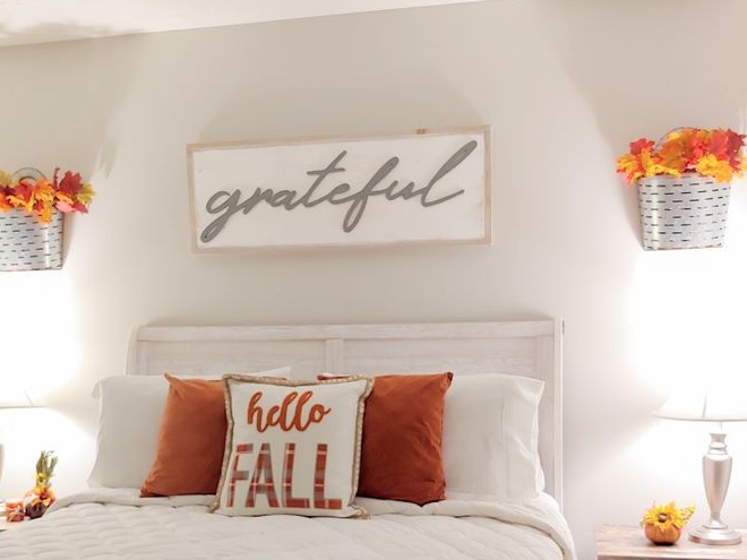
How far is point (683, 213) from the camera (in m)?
3.236
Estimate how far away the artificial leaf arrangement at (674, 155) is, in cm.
318.9
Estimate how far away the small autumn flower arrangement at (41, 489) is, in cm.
364.5
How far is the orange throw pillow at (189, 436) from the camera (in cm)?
310.4
